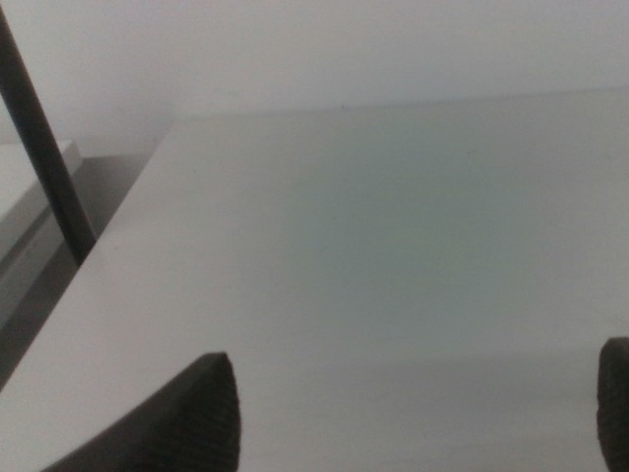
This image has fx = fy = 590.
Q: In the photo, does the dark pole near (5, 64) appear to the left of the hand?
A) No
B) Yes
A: B) Yes
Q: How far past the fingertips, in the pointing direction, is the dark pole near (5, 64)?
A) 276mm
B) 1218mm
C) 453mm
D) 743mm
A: A) 276mm
